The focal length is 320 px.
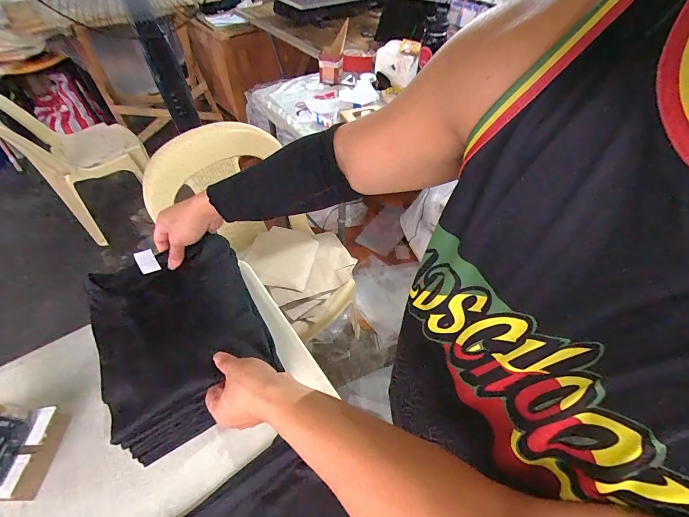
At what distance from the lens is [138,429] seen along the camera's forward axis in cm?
39.6

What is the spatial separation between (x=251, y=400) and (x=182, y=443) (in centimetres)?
23.1

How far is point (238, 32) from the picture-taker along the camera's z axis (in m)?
2.00

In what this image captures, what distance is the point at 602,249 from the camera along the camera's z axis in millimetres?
164

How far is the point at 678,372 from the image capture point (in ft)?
0.43

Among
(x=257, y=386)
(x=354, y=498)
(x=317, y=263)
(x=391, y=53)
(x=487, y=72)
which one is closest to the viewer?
(x=487, y=72)

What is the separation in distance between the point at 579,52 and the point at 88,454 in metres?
0.69

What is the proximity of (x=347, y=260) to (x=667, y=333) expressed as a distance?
947 mm

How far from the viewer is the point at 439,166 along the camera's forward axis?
304mm

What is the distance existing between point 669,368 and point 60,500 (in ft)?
2.13

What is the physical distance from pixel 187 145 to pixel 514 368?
0.95m

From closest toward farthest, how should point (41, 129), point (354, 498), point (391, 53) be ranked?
point (354, 498)
point (391, 53)
point (41, 129)

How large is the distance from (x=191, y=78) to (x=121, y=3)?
4.344ft

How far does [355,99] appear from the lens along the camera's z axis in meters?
1.16

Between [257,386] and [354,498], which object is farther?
[257,386]

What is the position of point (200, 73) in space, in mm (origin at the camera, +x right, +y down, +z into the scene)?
(-950, -1225, 2106)

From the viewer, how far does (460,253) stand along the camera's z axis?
0.26 meters

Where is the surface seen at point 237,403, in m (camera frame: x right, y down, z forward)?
(-0.112, 0.151, 0.332)

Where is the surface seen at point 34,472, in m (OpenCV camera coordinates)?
(-0.398, 0.274, 0.408)

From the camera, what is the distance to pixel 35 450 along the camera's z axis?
16.33 inches

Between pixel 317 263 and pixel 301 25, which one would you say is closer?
pixel 317 263

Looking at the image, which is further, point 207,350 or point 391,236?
point 391,236

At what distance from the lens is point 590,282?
17.1 centimetres
